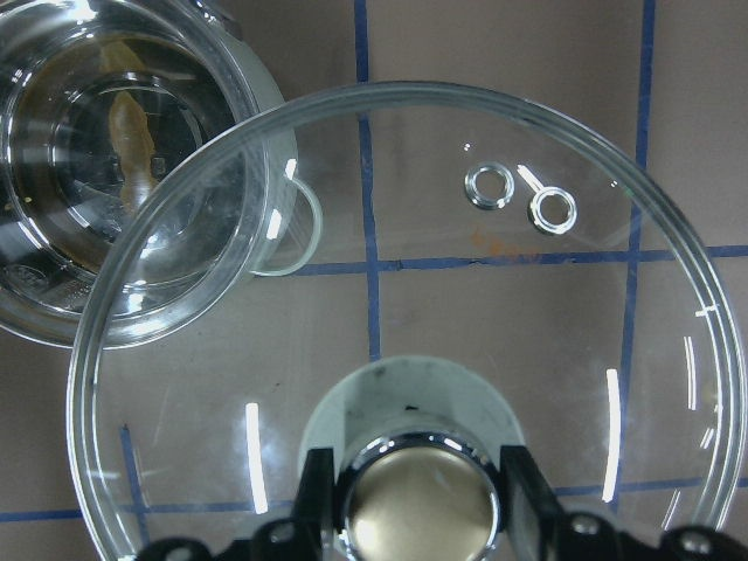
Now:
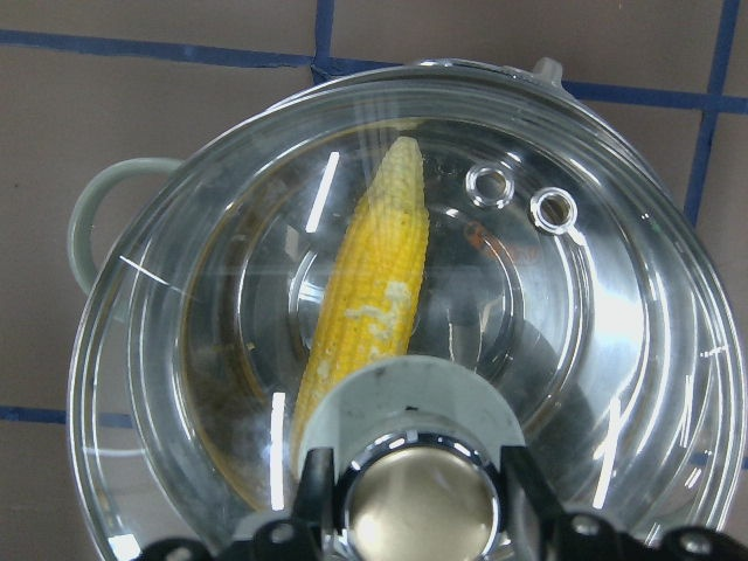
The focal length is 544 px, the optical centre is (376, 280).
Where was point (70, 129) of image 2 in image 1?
out of view
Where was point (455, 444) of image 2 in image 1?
moved
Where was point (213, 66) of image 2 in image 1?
out of view
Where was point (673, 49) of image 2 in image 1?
out of view
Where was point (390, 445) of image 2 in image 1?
moved
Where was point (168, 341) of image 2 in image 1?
out of view
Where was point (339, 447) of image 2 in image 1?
moved
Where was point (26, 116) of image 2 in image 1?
out of view
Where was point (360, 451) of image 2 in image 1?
moved
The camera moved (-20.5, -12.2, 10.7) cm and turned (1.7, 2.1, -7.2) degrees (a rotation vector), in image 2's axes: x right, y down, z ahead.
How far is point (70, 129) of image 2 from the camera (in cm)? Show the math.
Match in image 1: out of view, so can't triangulate
Depth by eye ≈ 32.2 cm
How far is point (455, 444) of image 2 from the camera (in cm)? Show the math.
Match in image 1: it moved, so can't triangulate
Depth by eye ≈ 13.9 cm
